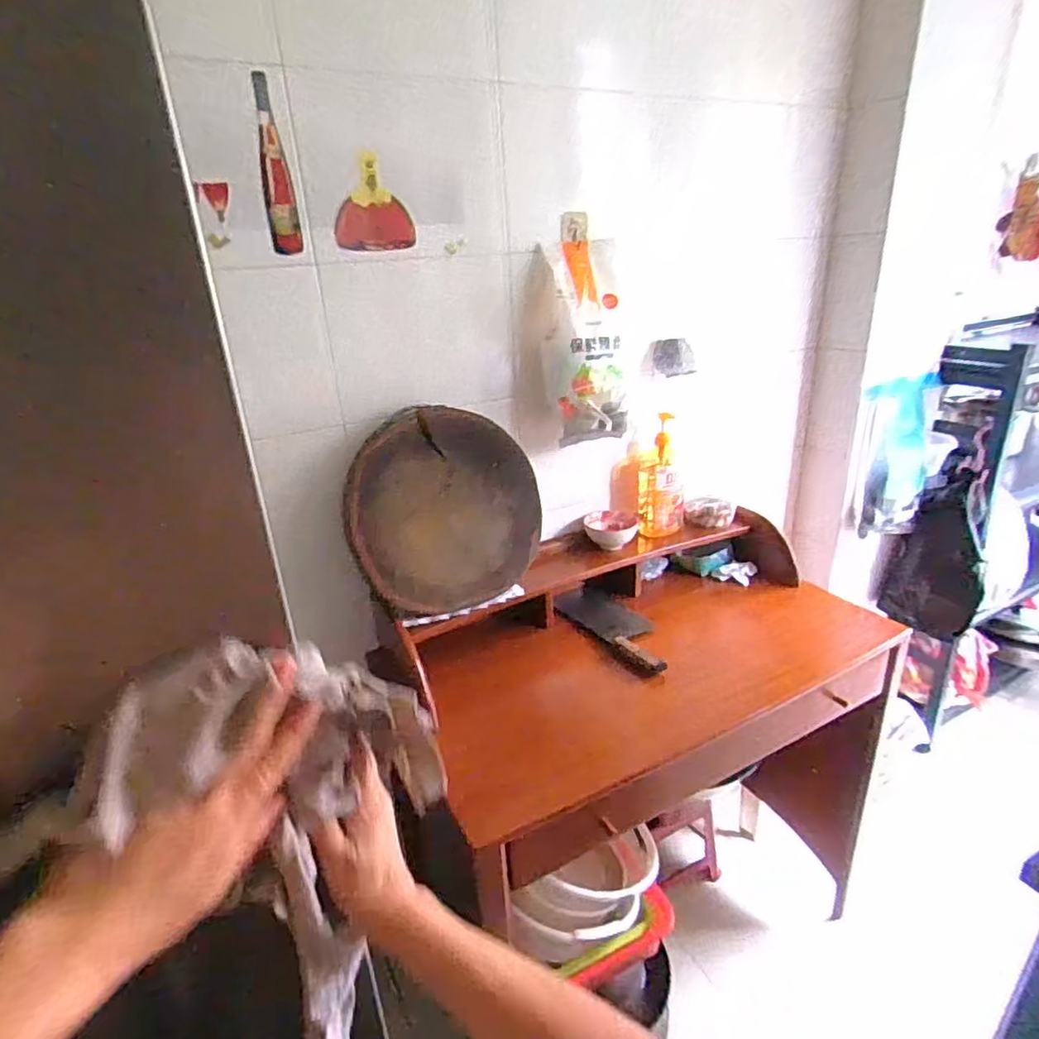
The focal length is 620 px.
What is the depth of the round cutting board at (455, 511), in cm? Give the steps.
Endpoints: (437, 404), (437, 617)
Actual size ≈ 36.3 cm
Size in pixels = 617 - 404 = 213 px
Distance = focal length × actual size / size in pixels = 620 × 36.3 / 213 = 105.7 cm
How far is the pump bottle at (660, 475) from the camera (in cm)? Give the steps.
Endpoints: (661, 413), (660, 538)
Actual size ≈ 26.5 cm
Size in pixels = √((661 - 660)² + (538 - 413)²) = 125 px
Distance = focal length × actual size / size in pixels = 620 × 26.5 / 125 = 131.4 cm
